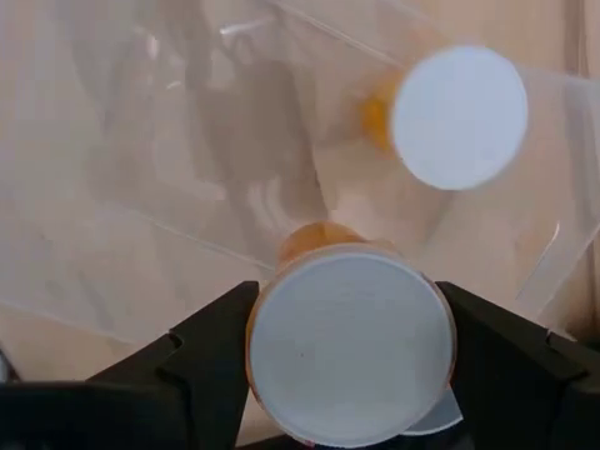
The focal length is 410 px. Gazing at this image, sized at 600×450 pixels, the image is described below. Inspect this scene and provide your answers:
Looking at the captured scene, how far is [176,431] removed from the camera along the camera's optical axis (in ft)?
0.183

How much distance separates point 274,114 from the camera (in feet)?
0.633

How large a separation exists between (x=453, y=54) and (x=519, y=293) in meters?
0.156

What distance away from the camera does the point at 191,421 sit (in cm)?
6.2

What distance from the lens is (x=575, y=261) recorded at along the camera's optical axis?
0.723 ft

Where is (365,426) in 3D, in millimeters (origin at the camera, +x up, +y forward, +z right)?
(-45, 89, 15)

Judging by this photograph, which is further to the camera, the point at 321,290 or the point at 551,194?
the point at 551,194

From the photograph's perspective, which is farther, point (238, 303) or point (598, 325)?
point (598, 325)

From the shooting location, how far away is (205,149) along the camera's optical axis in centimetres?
19.7

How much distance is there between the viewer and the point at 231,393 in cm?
8.1

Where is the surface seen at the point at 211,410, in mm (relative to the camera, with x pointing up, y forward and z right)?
(-32, 70, -15)

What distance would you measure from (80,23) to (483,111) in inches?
6.72

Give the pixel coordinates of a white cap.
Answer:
(350, 344)

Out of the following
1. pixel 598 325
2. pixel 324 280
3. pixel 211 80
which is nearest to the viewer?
pixel 324 280

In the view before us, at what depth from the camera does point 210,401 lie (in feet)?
0.226

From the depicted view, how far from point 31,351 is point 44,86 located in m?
0.145

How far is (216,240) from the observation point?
21.2cm

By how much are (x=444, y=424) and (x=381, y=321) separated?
5.02 inches
